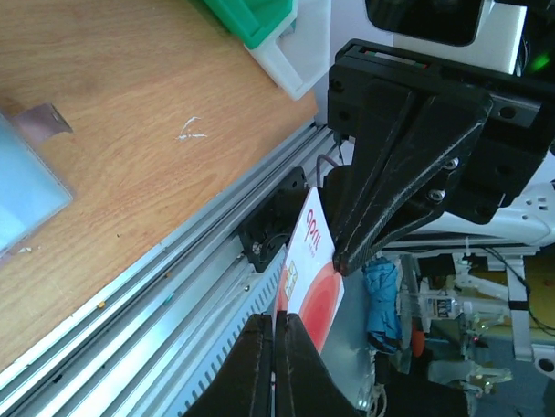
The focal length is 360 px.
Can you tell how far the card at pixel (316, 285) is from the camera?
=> 12.0 cm
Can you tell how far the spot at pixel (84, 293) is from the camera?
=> 25.7 cm
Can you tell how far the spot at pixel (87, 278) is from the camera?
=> 25.9 cm
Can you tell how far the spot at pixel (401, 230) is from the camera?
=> 16.1 cm
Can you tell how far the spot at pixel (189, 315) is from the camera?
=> 34.9 cm
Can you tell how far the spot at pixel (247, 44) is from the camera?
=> 42.2 cm
